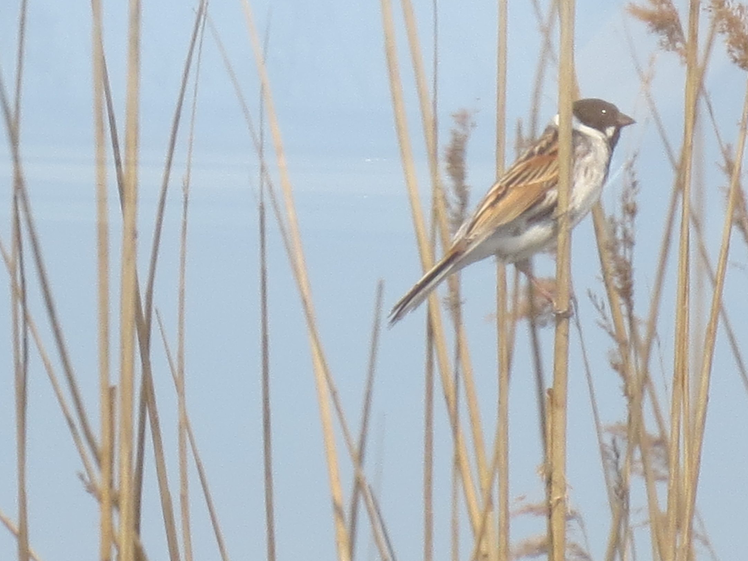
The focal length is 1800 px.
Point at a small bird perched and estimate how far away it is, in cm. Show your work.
Location: (530, 200)
Edge pixels: (388, 324), (624, 115)
Size in the image = √((624 - 388)² + (324 - 115)²) = 315 px
Real size ≈ 13.8 cm
Depth = focal length × real size / size in the image = 1800 × 13.8 / 315 = 78.9 cm
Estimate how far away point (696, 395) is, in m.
0.682
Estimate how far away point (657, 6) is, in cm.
71.8
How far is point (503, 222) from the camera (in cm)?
76.6
